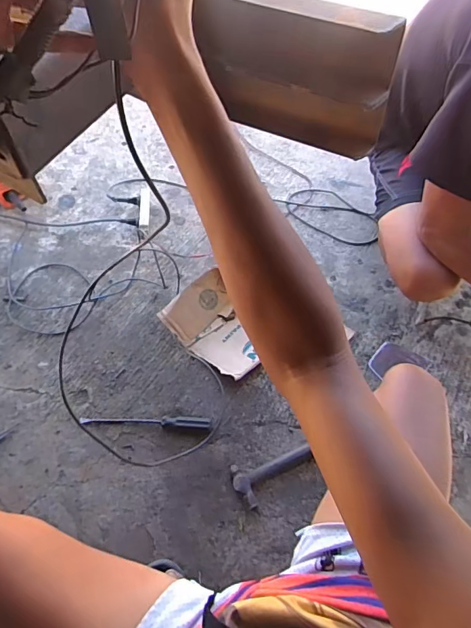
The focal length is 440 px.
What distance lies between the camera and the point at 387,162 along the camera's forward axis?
0.95m

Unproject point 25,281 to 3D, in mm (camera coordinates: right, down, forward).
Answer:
(-541, -85, 1137)

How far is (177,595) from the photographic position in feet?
1.84

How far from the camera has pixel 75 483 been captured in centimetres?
88.9

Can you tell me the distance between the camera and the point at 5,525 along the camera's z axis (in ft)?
1.77

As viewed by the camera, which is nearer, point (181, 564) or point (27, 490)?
point (181, 564)

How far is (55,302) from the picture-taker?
43.16 inches

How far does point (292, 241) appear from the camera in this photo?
0.34m

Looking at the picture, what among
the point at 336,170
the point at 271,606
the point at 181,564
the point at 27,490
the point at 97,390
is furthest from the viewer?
the point at 336,170

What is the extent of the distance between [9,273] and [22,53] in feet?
3.36

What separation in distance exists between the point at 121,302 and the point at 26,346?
0.801ft

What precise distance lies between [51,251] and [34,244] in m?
0.06

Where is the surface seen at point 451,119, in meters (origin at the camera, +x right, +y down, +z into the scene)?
(0.310, -0.280, 0.635)

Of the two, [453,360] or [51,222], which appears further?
[51,222]

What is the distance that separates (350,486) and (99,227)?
1.10 metres

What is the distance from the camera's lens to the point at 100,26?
23.1cm

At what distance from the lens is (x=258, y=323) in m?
0.35

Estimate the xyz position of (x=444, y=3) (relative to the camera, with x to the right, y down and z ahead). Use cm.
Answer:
(31.9, -47.5, 67.4)

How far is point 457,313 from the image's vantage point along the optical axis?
41.02 inches

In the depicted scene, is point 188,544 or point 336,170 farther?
point 336,170

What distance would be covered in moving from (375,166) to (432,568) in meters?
0.92

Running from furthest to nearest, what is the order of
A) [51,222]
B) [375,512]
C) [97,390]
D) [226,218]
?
[51,222]
[97,390]
[226,218]
[375,512]

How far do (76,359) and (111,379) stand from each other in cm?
10.2
